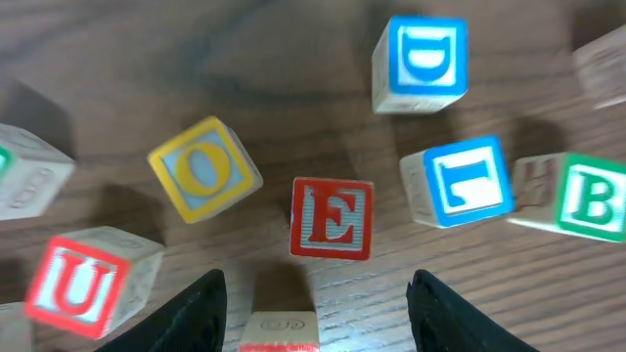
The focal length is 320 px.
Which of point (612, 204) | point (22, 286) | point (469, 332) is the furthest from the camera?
point (22, 286)

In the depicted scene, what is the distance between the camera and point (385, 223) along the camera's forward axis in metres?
0.146

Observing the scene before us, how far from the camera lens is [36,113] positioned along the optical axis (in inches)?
5.64

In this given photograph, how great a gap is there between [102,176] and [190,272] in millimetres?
59

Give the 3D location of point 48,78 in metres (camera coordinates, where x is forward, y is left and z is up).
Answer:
(0.144, 0.122, 0.045)

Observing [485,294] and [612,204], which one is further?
[485,294]

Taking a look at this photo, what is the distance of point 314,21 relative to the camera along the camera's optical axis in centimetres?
14.9

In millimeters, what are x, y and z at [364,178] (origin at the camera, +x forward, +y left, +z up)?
(147, -23, -1)

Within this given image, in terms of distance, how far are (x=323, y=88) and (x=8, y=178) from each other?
0.128 m

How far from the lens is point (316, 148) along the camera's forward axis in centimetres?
14.7

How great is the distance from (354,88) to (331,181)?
0.056m

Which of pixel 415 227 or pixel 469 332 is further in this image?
pixel 415 227

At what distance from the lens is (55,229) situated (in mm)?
141

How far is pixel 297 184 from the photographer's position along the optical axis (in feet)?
0.374

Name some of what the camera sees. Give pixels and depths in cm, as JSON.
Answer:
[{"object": "red-rimmed cube", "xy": [279, 332], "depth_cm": 12.2}]

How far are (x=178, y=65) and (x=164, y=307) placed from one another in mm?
115

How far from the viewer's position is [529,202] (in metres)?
0.133

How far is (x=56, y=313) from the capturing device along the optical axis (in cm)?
11.1
